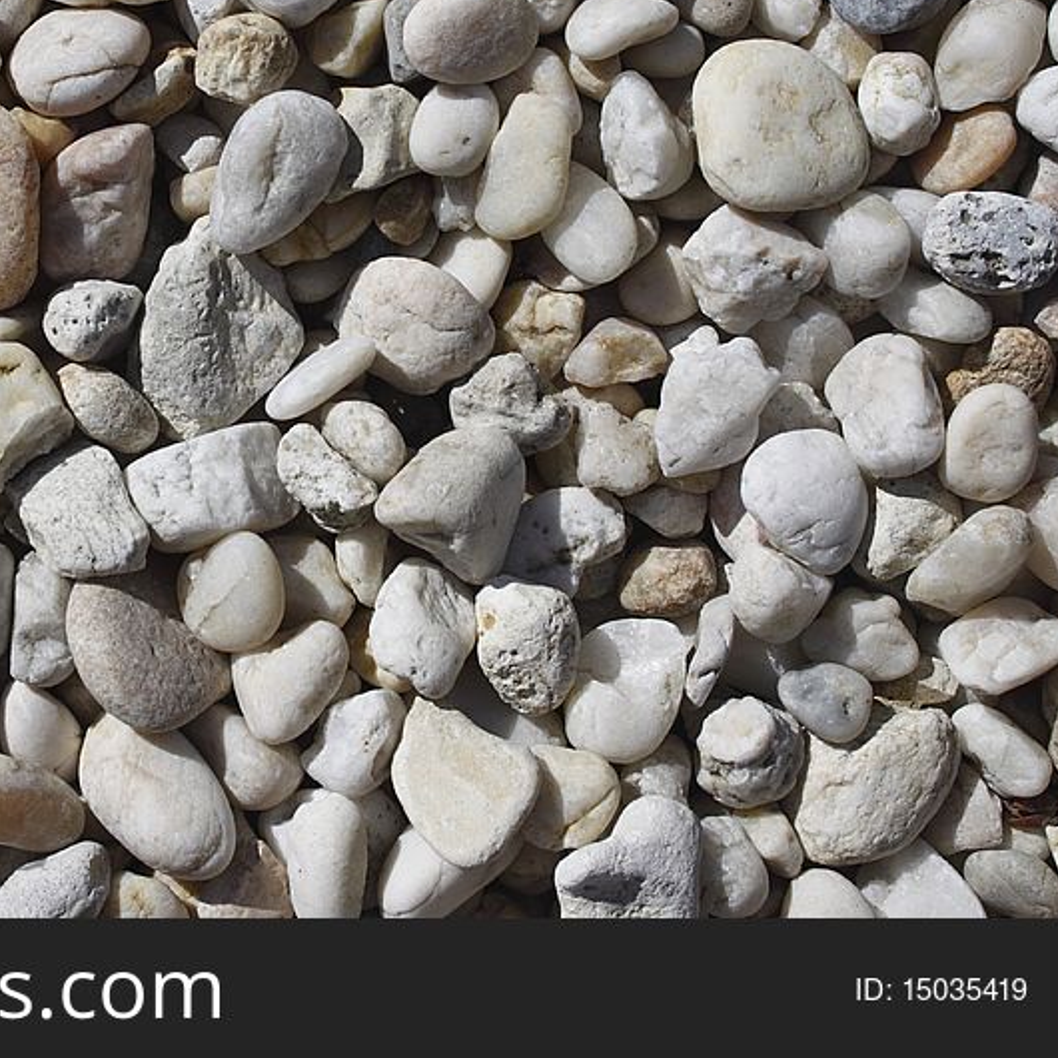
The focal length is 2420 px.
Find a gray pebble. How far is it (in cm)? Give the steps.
Position in the image: (214, 334)
Edge pixels: (196, 434), (228, 252)
Apparent span = sqrt((228 - 196)^2 + (434 - 252)^2) = 185 px
True span ≈ 3.4 cm
Distance = focal length * true span / apparent span = 2420 * 3.4 / 185 = 44.5 cm
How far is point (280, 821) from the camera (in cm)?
44.2
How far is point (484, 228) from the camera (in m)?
0.451
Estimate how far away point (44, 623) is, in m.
0.439
